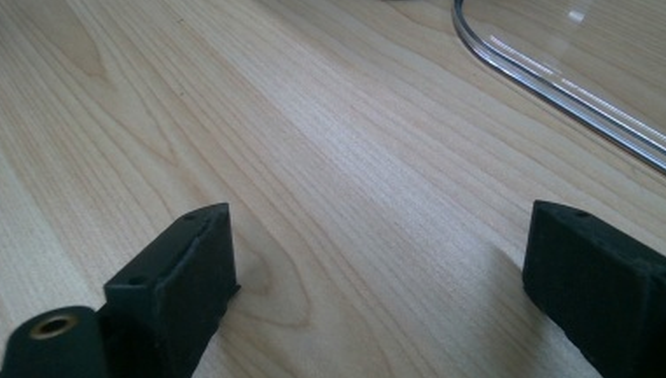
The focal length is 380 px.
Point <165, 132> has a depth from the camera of 13.0 centimetres.
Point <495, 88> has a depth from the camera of 13.5 centimetres.
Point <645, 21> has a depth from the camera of 14.9 centimetres.
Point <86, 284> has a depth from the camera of 10.4 centimetres.
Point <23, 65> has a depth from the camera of 14.8 centimetres.
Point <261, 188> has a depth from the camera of 11.8 centimetres.
